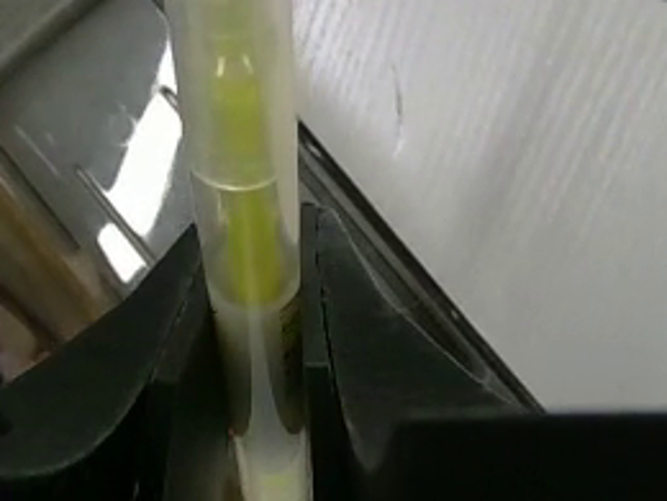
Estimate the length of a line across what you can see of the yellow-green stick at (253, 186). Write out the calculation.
Actual size: about 1.2 cm
Edges: (193, 190), (298, 184)
Size in pixels = sqrt((298 - 193)^2 + (190 - 184)^2) = 105 px
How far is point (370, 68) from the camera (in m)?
0.272
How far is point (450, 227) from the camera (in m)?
0.269
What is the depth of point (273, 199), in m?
0.114
